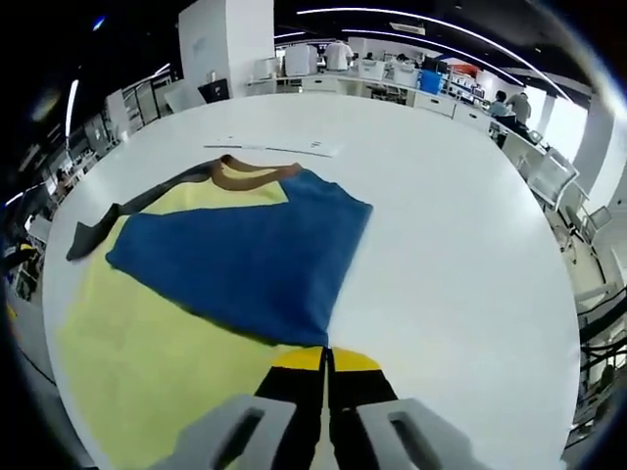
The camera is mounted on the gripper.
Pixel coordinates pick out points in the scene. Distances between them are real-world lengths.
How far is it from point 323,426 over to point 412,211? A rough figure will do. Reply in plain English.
Around 22 cm.
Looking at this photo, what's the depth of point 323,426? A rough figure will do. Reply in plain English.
Approximately 9 cm.
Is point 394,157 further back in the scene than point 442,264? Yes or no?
yes
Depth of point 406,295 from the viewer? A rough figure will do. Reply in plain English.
Depth: 15 cm.
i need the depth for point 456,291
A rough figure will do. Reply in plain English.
I'd estimate 15 cm.
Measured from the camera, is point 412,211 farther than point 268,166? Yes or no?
no
